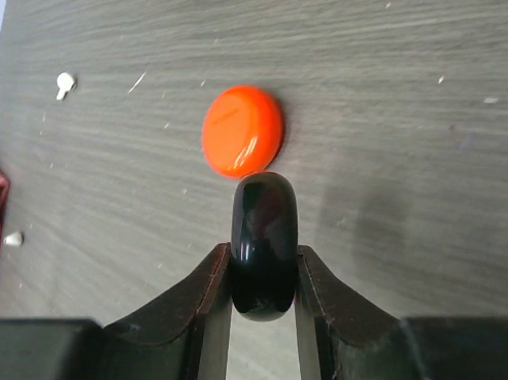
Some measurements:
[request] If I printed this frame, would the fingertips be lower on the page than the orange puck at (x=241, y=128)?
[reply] Yes.
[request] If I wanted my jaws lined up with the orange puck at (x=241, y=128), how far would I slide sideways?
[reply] 1.2 cm left.
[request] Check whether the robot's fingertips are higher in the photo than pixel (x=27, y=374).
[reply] Yes.
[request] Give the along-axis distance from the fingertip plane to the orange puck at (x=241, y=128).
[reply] ~7.7 cm.
